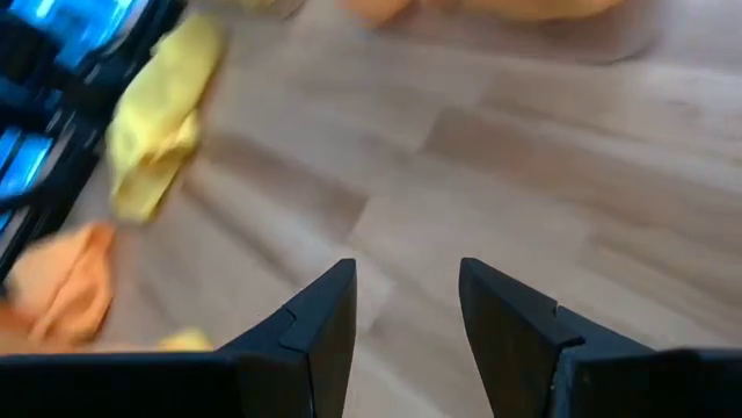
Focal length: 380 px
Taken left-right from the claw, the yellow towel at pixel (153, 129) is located 26 centimeters left.
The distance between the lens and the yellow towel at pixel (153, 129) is 41 centimeters.
